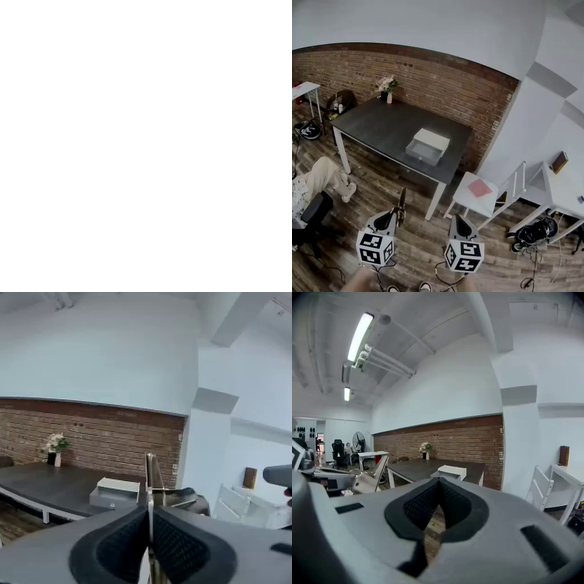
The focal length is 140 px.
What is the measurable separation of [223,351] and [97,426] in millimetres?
1462

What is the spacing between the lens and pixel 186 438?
50.20 inches

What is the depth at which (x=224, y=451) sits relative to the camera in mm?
1178

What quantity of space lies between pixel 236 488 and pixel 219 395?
1.02 m

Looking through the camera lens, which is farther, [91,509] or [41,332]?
[41,332]

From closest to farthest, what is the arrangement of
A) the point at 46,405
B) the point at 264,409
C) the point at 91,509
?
the point at 91,509, the point at 264,409, the point at 46,405

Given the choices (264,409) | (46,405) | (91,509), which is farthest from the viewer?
(46,405)

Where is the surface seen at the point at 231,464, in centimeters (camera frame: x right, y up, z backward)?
(94.1, -29.4, -136.0)

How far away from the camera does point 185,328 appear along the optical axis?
129.0 cm

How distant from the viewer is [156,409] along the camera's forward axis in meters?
1.26

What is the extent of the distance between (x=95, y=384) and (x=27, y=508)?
1.72 metres

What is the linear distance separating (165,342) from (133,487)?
1430 mm

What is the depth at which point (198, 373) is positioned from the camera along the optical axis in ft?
3.52

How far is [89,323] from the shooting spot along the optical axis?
1.29 m

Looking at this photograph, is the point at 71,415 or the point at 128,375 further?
the point at 71,415

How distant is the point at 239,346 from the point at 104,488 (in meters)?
1.95

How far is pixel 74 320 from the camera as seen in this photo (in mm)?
1292

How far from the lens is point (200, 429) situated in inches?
46.88

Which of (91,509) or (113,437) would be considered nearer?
(91,509)

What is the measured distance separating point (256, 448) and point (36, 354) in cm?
291.9

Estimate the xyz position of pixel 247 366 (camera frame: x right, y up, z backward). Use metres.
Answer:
(1.146, 0.796, -1.228)

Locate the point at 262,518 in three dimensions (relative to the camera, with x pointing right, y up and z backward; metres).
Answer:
(1.426, -1.003, -1.240)

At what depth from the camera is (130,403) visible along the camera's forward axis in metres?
1.26
